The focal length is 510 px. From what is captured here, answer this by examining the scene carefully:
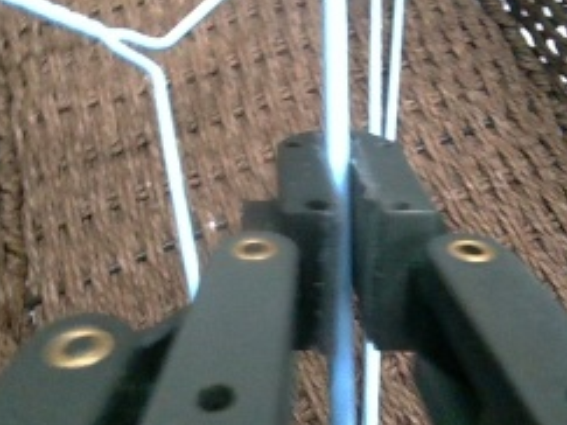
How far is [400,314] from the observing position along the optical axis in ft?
0.28

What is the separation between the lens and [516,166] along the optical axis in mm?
223

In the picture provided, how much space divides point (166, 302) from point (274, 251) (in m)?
0.12

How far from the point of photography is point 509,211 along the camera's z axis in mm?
215

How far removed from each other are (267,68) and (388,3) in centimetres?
7.5

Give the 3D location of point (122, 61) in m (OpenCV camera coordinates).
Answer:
(-0.073, -0.069, 0.234)

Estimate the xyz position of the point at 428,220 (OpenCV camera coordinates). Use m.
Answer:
(0.024, 0.001, 0.083)

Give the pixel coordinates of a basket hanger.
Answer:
(337, 80)

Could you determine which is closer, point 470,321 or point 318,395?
point 470,321

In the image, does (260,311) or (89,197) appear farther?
(89,197)

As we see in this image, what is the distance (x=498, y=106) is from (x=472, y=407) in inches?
7.86

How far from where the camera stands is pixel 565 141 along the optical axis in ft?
0.76

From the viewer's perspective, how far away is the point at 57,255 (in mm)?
196

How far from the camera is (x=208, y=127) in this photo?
0.732ft

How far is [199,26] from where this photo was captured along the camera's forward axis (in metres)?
0.24

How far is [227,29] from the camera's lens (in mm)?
244

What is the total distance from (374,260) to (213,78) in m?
0.17

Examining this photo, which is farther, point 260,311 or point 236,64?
point 236,64
